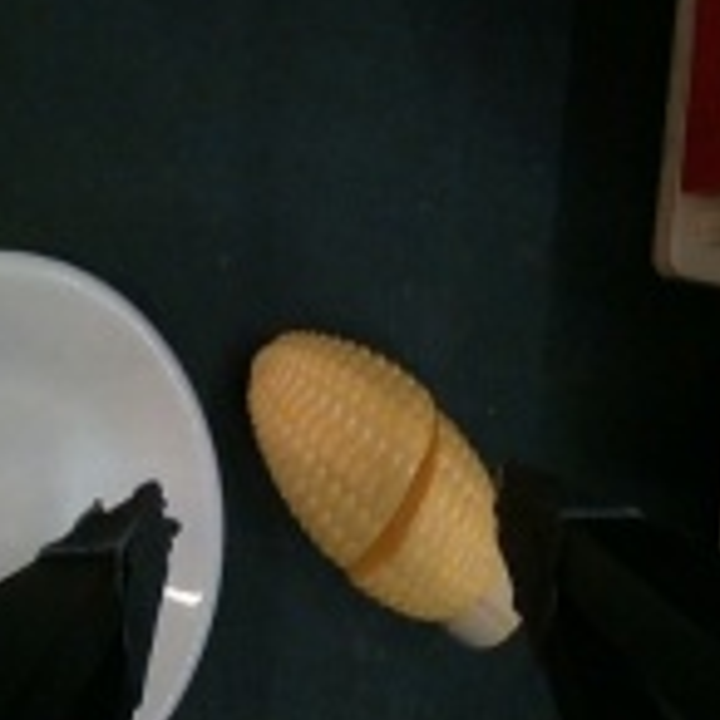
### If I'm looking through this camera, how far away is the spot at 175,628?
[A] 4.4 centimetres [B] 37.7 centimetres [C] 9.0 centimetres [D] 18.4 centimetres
[D]

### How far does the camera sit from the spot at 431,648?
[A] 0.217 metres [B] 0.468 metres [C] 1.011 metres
[A]

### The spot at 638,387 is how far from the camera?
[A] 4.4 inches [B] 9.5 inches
[B]

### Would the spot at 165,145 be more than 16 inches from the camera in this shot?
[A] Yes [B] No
[B]

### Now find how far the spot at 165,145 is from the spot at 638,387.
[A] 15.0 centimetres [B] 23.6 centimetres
[A]

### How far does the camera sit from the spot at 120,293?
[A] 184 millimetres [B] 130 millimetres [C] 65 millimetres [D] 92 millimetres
[A]

